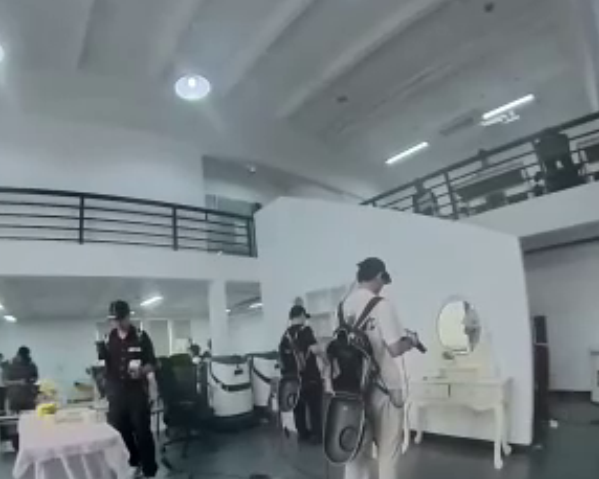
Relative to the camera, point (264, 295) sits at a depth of 524 cm.
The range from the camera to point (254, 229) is 580 cm.
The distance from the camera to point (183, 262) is 459 cm.
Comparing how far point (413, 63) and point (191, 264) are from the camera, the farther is point (413, 63).
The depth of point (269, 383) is 426 cm.
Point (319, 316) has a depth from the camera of 420 cm.
